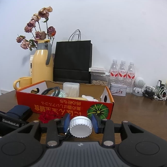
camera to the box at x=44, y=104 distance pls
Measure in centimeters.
Approx. 26 centimeters
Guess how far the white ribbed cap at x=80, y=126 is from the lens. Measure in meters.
Approx. 0.11 meters
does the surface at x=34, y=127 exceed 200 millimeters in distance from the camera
No
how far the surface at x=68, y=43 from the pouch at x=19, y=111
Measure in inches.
Approx. 21 inches
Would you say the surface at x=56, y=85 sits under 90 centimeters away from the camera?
Yes
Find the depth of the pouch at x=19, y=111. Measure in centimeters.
Approx. 22 centimeters
